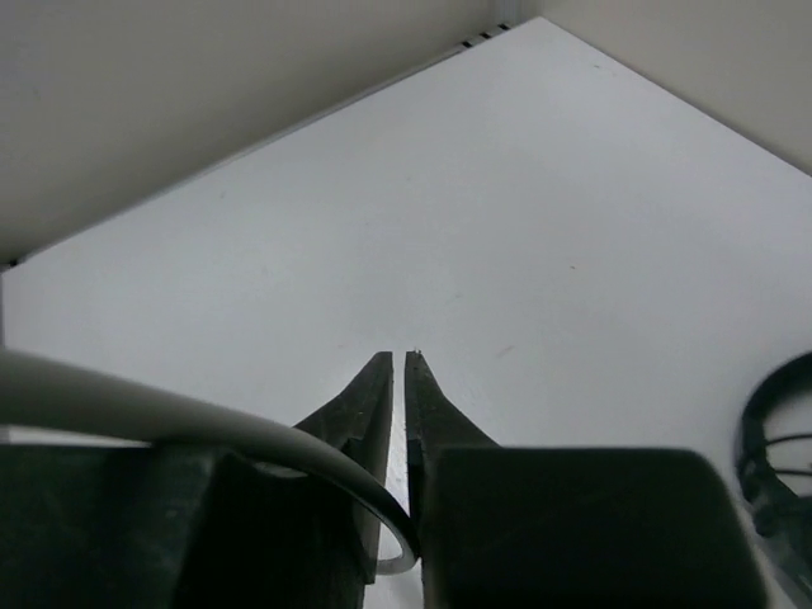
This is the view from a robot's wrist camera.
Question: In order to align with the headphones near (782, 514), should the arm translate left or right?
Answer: My answer: right.

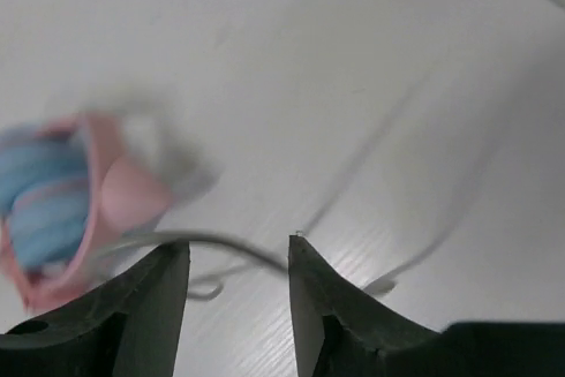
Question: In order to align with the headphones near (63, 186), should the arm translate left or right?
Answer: My answer: left.

